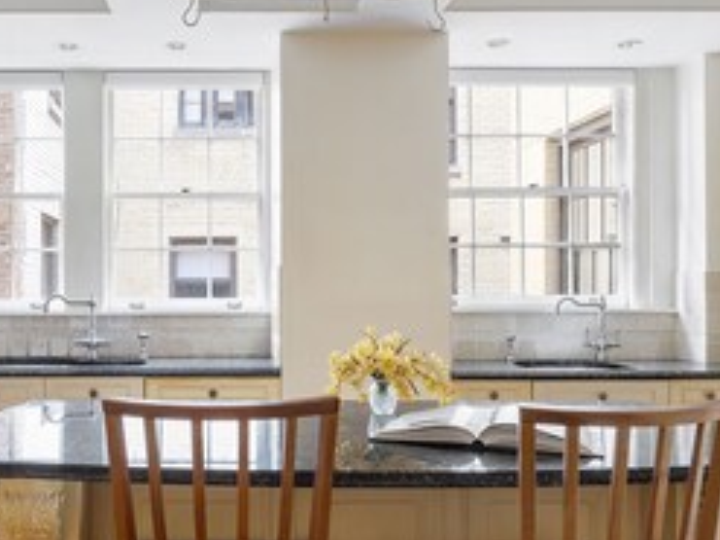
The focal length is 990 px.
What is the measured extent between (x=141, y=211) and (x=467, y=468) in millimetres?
3471

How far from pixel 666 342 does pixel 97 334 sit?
9.54 ft

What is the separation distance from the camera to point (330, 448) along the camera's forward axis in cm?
183

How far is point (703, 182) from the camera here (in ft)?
17.0

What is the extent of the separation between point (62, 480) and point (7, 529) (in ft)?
0.70

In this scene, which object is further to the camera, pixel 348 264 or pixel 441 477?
pixel 348 264

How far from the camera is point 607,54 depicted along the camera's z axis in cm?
507

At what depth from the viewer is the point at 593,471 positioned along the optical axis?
198 centimetres

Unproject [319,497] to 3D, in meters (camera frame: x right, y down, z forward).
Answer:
(-0.08, 0.42, 1.85)

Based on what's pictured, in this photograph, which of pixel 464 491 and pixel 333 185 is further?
pixel 333 185

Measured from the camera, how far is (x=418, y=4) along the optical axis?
3955 millimetres

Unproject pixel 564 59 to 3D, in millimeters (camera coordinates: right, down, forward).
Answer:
(972, -1032, 5175)

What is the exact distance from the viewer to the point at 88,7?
3968 mm

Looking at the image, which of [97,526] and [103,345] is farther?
[103,345]

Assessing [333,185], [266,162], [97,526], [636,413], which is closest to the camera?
[636,413]

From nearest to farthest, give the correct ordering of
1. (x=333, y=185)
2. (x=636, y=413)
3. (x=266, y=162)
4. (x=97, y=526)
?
(x=636, y=413) → (x=97, y=526) → (x=333, y=185) → (x=266, y=162)

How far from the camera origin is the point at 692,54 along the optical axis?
204 inches

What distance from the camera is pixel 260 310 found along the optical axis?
509 centimetres

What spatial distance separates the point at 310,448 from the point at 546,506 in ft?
1.99

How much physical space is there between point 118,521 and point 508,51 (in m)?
3.65

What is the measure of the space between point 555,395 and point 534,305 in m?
0.97

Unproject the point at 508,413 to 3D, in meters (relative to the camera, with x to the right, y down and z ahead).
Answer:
(0.34, 0.35, 2.47)

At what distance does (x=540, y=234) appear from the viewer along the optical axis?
18.1 feet
